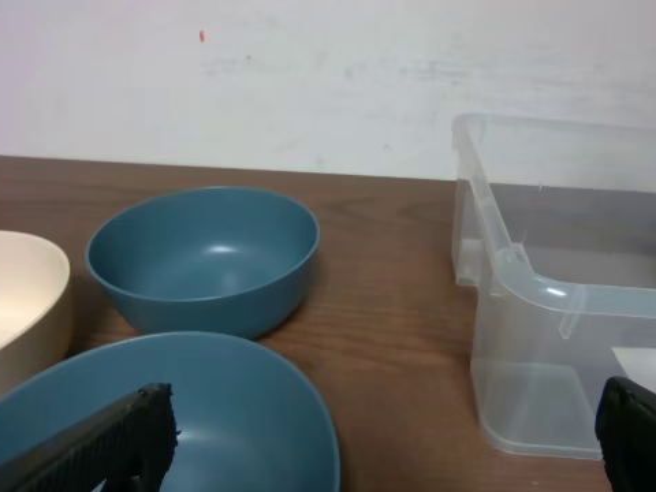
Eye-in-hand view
(1) Distance, please: fingertips to the white bowl near (2,268).
Solution: Around 37.0 cm
(2) How far apart sideways are the gripper tips and the blue bowl near (200,257), and in what direction?
Solution: Left: 16.1 cm
(3) Does the container near (582,193) lie left or right of the jaws?
Solution: Right
